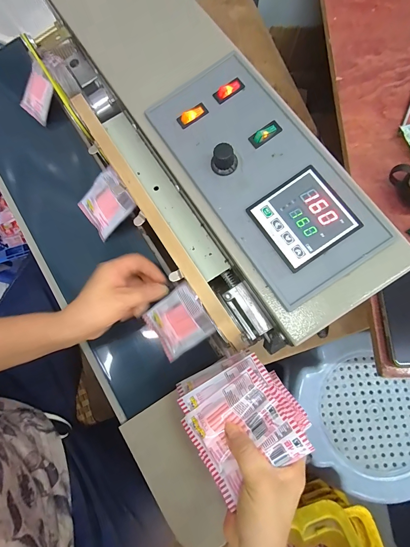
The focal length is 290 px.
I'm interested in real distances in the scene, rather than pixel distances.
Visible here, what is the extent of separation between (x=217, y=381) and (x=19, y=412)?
9.70 inches

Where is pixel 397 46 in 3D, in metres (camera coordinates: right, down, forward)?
(0.345, -0.408, 0.518)

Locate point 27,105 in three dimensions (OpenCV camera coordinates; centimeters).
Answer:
(-27.9, -26.4, 45.4)

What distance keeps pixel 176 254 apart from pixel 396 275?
0.656 feet

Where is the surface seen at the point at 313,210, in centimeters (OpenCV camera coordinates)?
(9.4, -5.5, 25.2)

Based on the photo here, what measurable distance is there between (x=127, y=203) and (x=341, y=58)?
471 millimetres

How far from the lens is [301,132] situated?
0.267 metres

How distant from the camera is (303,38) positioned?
84.5cm

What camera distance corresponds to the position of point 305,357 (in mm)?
612

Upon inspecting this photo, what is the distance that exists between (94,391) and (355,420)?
0.493 meters

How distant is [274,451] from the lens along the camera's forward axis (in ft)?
0.873

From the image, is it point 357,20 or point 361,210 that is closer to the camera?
point 361,210

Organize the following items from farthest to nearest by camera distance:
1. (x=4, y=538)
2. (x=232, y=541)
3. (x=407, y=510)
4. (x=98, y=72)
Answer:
(x=407, y=510), (x=98, y=72), (x=232, y=541), (x=4, y=538)

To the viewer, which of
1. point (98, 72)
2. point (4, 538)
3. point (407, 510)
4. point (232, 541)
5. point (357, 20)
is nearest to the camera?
point (4, 538)

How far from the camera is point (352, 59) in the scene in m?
0.510

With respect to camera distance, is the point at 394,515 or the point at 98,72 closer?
the point at 98,72

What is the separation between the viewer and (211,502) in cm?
32.6

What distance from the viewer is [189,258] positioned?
0.297 m

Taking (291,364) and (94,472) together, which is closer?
(94,472)

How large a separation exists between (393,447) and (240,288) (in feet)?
1.675

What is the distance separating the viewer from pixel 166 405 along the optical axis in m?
0.349

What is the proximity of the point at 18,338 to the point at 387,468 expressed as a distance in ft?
2.116

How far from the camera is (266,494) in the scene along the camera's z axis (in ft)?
0.801
